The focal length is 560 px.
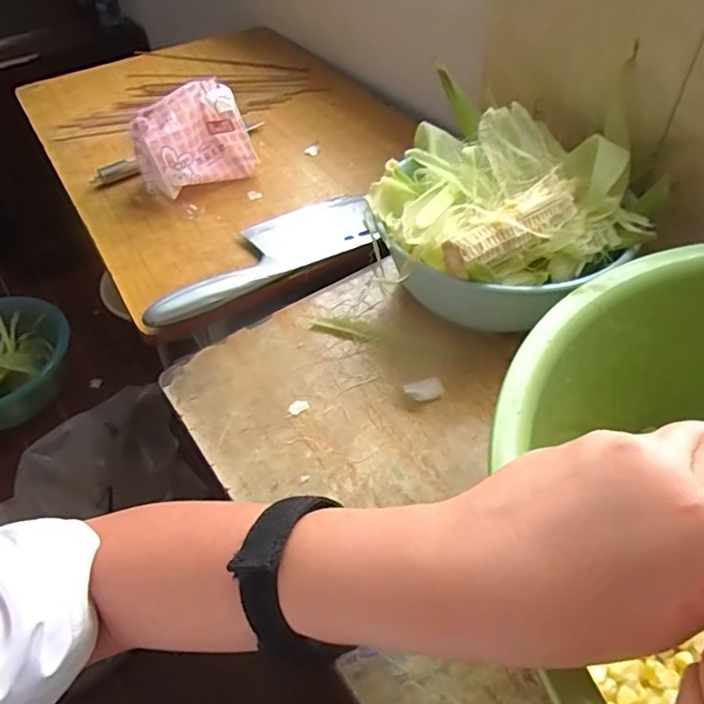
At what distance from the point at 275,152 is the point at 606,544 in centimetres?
53.3

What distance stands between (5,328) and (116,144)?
65.2 cm

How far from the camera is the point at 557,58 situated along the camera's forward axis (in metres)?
0.440

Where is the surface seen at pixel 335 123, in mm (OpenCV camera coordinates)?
(-19, -255, 621)

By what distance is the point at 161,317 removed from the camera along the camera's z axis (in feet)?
1.381

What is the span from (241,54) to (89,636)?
667 millimetres

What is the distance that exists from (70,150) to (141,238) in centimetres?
16.3

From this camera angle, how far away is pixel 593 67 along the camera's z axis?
41.6 centimetres

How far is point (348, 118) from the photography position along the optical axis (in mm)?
628

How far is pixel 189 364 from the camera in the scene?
1.391 ft

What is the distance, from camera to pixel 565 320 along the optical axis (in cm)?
28.8

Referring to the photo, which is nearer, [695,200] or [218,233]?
[695,200]

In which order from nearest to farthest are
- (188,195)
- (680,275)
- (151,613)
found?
1. (151,613)
2. (680,275)
3. (188,195)

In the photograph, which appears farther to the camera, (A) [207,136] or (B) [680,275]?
(A) [207,136]

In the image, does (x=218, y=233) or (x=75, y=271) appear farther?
(x=75, y=271)

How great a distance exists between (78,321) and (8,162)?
33.9 cm

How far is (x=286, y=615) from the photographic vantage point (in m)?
0.205

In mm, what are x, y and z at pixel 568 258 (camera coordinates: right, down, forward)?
(150, -64, 384)

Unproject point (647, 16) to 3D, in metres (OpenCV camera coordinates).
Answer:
(0.193, -0.219, 0.363)

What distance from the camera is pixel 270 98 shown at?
64.8 centimetres

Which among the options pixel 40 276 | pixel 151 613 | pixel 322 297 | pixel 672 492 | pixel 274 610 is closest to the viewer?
pixel 672 492

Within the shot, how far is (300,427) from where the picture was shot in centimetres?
38.9

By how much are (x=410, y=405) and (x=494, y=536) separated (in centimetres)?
22.4
